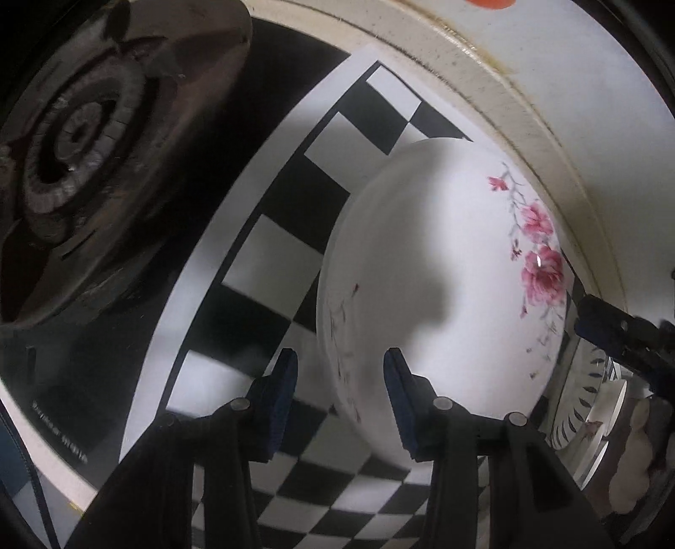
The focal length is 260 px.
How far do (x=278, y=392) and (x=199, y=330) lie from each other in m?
0.05

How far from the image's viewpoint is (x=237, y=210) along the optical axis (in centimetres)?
11.3

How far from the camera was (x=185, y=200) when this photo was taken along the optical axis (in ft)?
0.35

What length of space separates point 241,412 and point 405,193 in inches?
5.05

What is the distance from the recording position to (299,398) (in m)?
0.13

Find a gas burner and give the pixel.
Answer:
(79,139)

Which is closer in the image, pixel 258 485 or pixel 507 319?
pixel 258 485

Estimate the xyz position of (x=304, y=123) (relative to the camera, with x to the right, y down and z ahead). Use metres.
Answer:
(-0.019, -0.090, 0.121)

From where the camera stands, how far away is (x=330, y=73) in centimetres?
12.4

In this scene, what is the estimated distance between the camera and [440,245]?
0.14m

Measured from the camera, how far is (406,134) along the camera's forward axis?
0.477ft

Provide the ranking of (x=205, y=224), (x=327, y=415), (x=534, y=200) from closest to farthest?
(x=205, y=224) → (x=327, y=415) → (x=534, y=200)

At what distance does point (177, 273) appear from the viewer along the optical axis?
0.341 feet

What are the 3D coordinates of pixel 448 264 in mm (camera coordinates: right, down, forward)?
(65, -13, 144)

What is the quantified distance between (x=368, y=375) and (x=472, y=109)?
23.6 centimetres

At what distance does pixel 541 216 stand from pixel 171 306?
26.1cm

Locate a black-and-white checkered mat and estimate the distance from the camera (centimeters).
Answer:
(261, 253), 11.8 centimeters

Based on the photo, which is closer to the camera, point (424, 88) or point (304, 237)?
point (304, 237)

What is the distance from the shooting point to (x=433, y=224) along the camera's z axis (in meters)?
0.14
